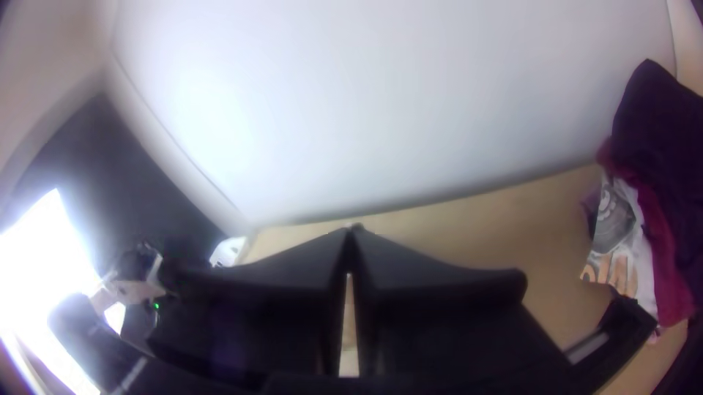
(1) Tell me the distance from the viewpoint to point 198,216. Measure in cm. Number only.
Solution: 160.3
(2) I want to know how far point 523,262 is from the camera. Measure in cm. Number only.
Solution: 32.3
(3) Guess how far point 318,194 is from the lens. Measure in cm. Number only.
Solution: 87.4
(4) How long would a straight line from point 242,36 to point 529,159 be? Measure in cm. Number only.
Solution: 79.0
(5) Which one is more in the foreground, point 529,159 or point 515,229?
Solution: point 515,229
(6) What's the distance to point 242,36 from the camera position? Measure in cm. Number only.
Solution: 55.1
